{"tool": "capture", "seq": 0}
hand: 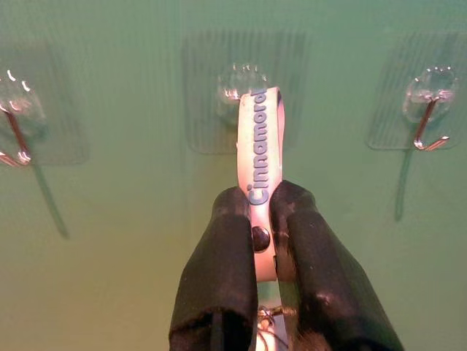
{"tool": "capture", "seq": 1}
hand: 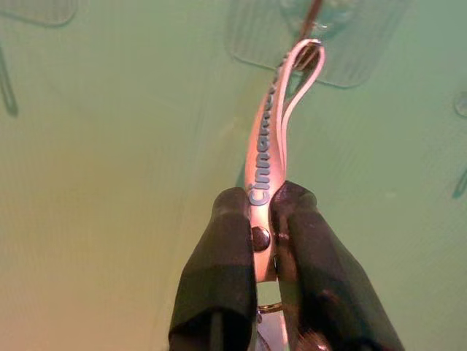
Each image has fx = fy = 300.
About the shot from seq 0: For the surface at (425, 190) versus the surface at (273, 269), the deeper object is the surface at (425, 190).
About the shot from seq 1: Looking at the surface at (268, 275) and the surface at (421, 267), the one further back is the surface at (421, 267).
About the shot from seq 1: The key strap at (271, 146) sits 0.102 m from the camera.
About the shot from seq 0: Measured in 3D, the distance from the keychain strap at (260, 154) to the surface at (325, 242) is 0.039 m.
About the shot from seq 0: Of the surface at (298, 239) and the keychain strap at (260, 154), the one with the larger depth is the keychain strap at (260, 154).
